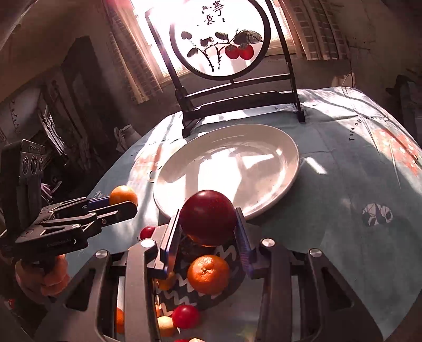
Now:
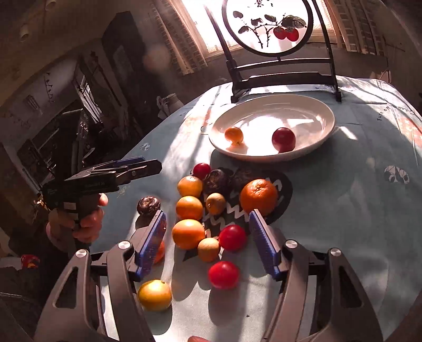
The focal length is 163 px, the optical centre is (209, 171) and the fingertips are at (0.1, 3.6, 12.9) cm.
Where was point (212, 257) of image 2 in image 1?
[171, 333]
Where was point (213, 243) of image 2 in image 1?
[167, 322]
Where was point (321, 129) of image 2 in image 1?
[283, 168]
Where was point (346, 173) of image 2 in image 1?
[317, 223]
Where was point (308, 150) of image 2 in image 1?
[268, 205]
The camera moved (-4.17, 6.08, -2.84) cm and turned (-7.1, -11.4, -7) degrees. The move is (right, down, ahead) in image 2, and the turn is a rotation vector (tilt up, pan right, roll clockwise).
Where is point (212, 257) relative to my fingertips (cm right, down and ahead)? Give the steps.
In image 1: (171, 333)
Lens distortion: too large to triangulate
Estimated depth ≈ 15.8 cm
Right of the camera ≈ 0.4 cm
Down from the camera ≈ 9.3 cm
Offset = (right, down, depth) - fingertips = (0.4, 9.3, 15.8) - (0.1, 3.6, 12.9) = (0.3, 5.7, 2.9) cm
Would the fingertips close on that exact spot? no
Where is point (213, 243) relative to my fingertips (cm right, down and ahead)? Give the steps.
In image 1: (167, 322)
Lens distortion: too large to triangulate
Estimated depth ≈ 16.2 cm
Right of the camera ≈ 0.5 cm
Down from the camera ≈ 7.7 cm
Offset = (right, down, depth) - fingertips = (0.5, 7.7, 16.2) - (0.1, 3.6, 12.9) = (0.4, 4.1, 3.3) cm
Would the fingertips close on that exact spot? no
